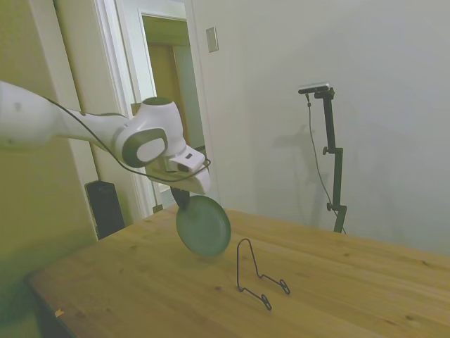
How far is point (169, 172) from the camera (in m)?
0.73
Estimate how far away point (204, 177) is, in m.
0.72
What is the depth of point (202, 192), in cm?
73.6
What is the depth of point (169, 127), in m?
0.64
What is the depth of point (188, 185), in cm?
74.5
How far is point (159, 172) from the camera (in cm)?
77.2
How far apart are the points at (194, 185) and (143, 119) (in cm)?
22.1
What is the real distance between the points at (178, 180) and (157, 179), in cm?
8.0
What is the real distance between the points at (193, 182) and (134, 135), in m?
0.21
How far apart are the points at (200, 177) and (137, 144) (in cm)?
18.8
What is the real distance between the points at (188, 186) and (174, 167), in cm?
7.7
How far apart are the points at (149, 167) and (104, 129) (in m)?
0.18
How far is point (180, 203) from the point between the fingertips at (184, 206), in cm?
2.7
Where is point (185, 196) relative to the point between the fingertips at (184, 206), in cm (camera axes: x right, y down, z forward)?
1.0, -3.6, -4.0
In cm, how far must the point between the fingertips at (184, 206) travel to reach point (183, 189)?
9.0
